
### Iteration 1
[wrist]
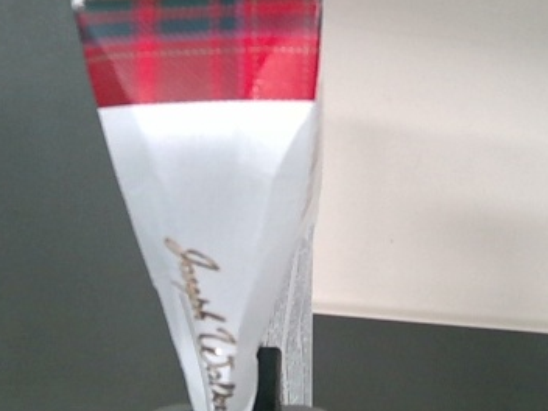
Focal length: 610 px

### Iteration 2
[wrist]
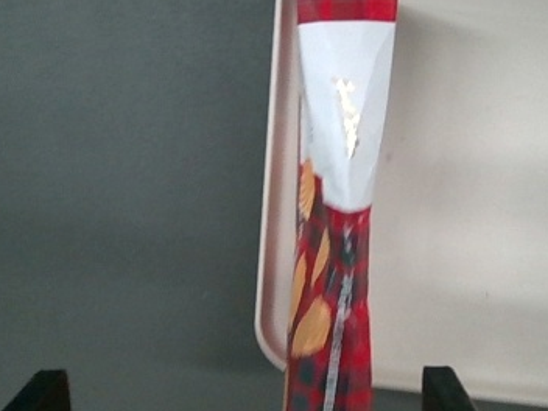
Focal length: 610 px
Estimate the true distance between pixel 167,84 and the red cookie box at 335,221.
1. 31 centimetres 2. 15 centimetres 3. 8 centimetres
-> 2
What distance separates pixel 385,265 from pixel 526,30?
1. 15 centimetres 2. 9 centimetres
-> 1
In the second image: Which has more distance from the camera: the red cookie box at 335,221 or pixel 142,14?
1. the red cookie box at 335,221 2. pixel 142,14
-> 2
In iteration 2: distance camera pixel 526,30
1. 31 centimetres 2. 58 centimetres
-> 1
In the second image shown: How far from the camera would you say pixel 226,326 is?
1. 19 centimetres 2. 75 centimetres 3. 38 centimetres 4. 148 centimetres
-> 3
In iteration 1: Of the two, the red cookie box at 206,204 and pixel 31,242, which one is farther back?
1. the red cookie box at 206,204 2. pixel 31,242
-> 2
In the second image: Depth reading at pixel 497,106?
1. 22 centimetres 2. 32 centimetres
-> 2
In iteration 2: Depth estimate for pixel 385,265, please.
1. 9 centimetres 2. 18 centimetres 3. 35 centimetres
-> 3
